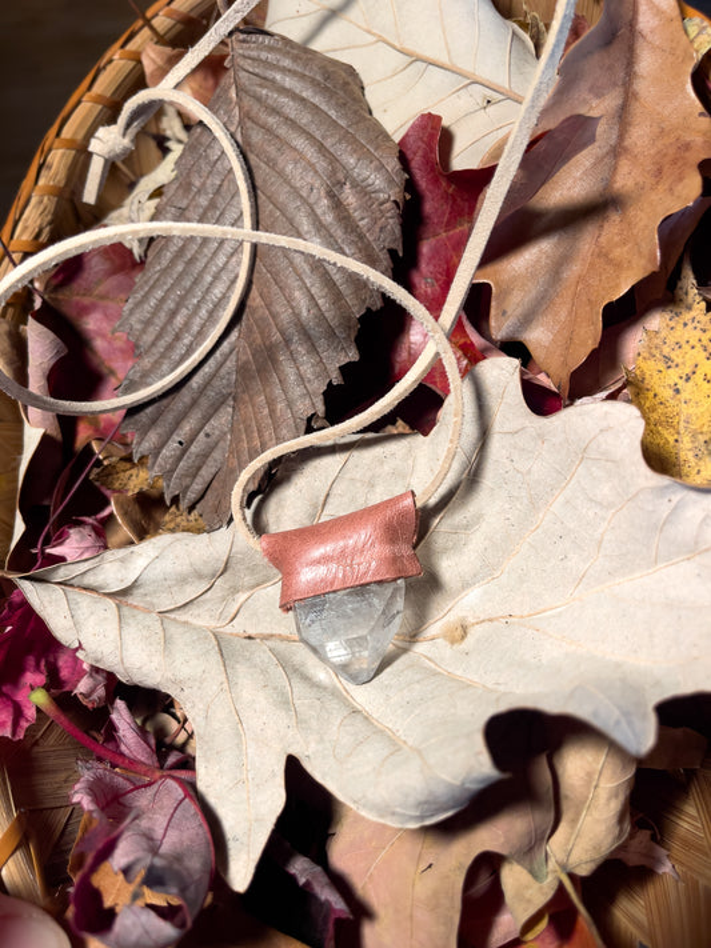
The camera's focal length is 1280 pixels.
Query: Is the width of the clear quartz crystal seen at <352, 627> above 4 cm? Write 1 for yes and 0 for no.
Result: 0
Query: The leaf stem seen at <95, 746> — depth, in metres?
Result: It's roughly 0.272 m from the lens.
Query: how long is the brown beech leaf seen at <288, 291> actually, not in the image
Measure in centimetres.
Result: It's 10.2 cm long.
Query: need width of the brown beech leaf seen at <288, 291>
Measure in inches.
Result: Probably around 1.9 in.
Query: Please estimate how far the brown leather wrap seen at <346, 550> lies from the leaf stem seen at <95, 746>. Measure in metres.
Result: Straight line: 0.075 m.
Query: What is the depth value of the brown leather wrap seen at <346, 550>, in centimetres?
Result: Depth: 24.1 cm.
